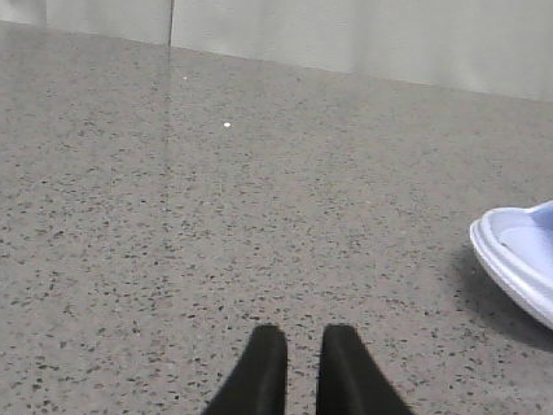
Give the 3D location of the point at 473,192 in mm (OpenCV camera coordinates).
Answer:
(123, -9, 394)

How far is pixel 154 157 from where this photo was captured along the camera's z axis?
0.384m

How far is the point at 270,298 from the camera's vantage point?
269mm

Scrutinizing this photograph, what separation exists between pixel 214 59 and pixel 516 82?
29.1cm

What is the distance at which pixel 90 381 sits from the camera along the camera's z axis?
0.218 m

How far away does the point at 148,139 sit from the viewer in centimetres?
40.9

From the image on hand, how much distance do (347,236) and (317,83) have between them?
0.273 meters

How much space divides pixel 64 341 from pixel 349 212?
16.9cm

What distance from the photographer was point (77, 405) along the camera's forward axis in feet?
0.683

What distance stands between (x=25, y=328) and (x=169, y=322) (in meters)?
0.050

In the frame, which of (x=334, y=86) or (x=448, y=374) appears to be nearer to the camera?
(x=448, y=374)

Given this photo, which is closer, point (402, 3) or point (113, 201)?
point (113, 201)

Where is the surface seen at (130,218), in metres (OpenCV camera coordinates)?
(-0.071, 0.005, 0.316)

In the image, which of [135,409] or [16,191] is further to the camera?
[16,191]

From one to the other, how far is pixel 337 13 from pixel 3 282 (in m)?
0.429

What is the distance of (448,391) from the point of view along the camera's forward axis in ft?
0.762

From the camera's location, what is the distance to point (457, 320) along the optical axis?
27.1 centimetres

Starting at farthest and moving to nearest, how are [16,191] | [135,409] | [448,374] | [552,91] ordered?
[552,91], [16,191], [448,374], [135,409]

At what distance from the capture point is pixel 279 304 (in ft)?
0.877

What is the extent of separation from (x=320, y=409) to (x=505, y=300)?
20.8 cm

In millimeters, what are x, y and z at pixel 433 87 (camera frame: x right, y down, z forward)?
(150, -115, 603)

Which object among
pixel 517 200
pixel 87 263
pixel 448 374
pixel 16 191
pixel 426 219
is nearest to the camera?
pixel 448 374

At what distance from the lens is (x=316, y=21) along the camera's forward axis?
598mm
